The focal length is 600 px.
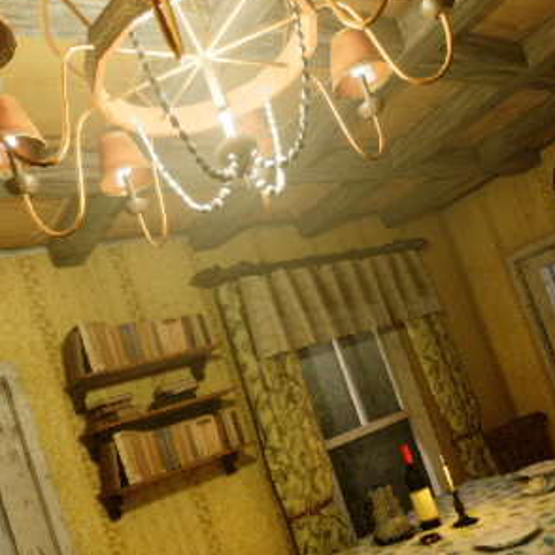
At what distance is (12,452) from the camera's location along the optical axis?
265 cm

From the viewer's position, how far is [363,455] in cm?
385

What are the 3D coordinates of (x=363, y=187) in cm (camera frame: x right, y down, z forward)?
(50, -49, 371)

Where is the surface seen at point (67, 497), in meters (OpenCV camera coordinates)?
(-0.99, 1.04, 2.70)

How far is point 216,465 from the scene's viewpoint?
10.4 ft

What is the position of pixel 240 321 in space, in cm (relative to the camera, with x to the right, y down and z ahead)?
(-21, 28, 343)

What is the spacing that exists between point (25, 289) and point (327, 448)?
197cm

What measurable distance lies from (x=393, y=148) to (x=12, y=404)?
7.85ft

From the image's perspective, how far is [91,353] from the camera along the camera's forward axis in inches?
110

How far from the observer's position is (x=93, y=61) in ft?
3.93

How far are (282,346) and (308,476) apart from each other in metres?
0.76

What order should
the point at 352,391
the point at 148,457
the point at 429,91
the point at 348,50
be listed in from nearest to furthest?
the point at 348,50, the point at 148,457, the point at 429,91, the point at 352,391

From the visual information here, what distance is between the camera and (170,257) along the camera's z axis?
3.55m

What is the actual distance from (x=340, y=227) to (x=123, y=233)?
1.69 meters

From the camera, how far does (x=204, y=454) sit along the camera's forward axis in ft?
9.56

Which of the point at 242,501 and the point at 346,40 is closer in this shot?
the point at 346,40

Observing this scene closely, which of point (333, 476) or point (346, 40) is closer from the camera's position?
point (346, 40)

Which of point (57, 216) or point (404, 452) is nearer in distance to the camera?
point (57, 216)

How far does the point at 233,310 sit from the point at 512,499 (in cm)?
185

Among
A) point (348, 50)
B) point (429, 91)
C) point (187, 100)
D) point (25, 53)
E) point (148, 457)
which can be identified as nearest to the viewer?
point (348, 50)

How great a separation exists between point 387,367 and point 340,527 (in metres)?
1.33

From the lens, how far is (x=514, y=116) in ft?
12.4

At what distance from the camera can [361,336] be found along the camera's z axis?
425cm
